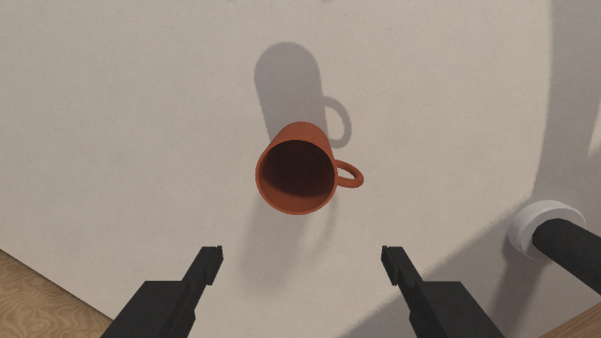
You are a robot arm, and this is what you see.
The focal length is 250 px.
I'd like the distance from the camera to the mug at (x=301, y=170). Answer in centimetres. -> Close to 35.3 centimetres.
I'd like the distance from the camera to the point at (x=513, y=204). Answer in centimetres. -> Close to 35.9 centimetres.
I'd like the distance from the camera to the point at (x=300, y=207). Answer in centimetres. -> Close to 25.9 centimetres.
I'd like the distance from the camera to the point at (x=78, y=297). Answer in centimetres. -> Close to 45.0 centimetres.
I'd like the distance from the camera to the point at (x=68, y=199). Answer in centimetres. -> Close to 39.0 centimetres.
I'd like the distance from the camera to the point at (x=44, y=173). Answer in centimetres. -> Close to 37.8 centimetres.
